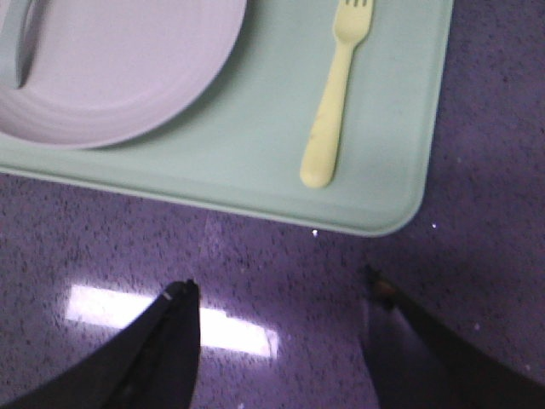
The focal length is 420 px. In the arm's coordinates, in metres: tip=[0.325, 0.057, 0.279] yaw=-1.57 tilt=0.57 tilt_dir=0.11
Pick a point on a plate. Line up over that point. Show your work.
Plate: pixel (117, 66)
Where the gripper would land: (297, 294)
Error right in the picture ≈ -0.124 m
Error up in the picture ≈ 0.165 m
Picture right, in the arm's axes = (cos(yaw), sin(yaw)) = (cos(-1.57), sin(-1.57)) = (0.001, -1.000)
Picture up, in the arm's axes = (-sin(yaw), cos(yaw)) = (1.000, 0.001)
Move = error right * picture right + error up * picture up = -0.124 * (0.001, -1.000) + 0.165 * (1.000, 0.001) = (0.165, 0.124) m
New position = tip + move = (0.325, 0.057) + (0.165, 0.124) = (0.490, 0.181) m
Length of the move = sqrt(0.165^2 + 0.124^2) = 0.206 m
Lined up before the move (within 0.02 m)? 0.206 >= 0.02, so no
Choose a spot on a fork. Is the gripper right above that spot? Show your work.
Fork: pixel (354, 13)
Where the gripper would land: (297, 294)
Error right in the picture ≈ 0.048 m
Error up in the picture ≈ 0.194 m
Picture right, in the arm's axes = (cos(yaw), sin(yaw)) = (cos(-1.57), sin(-1.57)) = (0.001, -1.000)
Picture up, in the arm's axes = (-sin(yaw), cos(yaw)) = (1.000, 0.001)
Move = error right * picture right + error up * picture up = 0.048 * (0.001, -1.000) + 0.194 * (1.000, 0.001) = (0.194, -0.048) m
New position = tip + move = (0.325, 0.057) + (0.194, -0.048) = (0.519, 0.009) m
Length of the move = sqrt(0.194^2 + (-0.048)^2) = 0.200 m
Lined up (within 0.02 m)? 0.200 >= 0.02, so no
